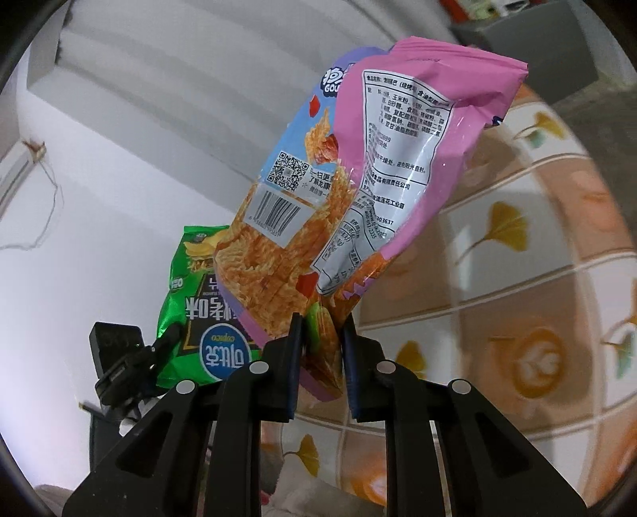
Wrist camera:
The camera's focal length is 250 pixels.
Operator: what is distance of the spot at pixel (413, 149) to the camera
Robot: The camera is 0.083 m from the spot at pixel (413, 149).
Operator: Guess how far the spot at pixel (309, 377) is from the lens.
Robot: Somewhere near 0.105 m.
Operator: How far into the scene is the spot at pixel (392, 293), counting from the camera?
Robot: Estimated at 0.205 m.
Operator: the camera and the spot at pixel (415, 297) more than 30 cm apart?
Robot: No.
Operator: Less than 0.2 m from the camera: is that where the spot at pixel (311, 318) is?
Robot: Yes.
